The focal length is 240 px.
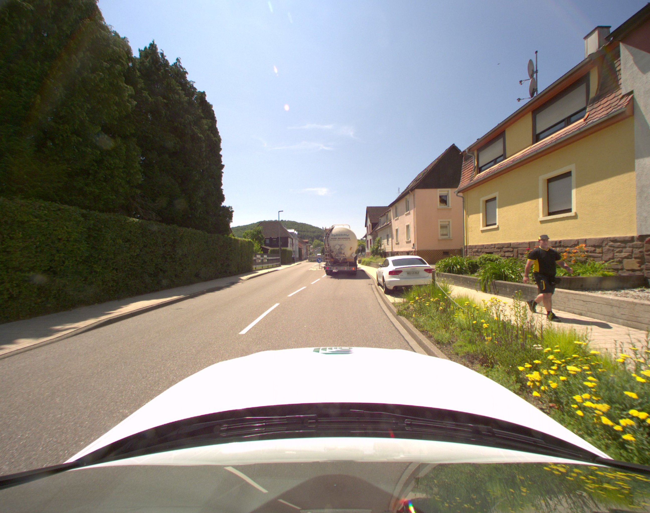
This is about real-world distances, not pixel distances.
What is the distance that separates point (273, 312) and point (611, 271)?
8.97 m

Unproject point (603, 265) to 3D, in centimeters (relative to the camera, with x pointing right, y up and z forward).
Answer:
(818, -30, 727)

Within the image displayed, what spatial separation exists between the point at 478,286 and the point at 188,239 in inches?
507

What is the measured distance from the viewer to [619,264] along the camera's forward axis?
22.5 ft

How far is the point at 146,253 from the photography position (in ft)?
31.2

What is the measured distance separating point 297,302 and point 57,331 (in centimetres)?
543

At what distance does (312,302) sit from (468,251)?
1083 centimetres

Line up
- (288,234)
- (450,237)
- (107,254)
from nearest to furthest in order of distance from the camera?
(107,254), (450,237), (288,234)

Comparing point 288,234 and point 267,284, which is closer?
point 267,284

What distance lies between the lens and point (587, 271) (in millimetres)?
6529

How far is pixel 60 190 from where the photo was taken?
7.86m

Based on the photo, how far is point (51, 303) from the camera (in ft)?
20.3

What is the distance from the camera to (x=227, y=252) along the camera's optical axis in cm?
1710

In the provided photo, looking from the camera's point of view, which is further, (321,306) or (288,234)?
(288,234)

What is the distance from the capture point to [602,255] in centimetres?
725

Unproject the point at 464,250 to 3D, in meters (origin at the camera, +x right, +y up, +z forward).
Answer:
(7.98, 0.28, 14.36)

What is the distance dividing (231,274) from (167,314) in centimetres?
1153

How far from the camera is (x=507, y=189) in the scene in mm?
11116

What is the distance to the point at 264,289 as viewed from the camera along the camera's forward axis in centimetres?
1136

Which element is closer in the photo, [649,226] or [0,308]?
[0,308]

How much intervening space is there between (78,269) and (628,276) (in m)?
14.7

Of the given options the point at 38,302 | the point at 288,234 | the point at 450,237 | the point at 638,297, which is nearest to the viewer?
the point at 638,297

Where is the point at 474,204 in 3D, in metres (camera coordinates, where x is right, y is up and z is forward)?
(8.09, 2.79, 13.53)
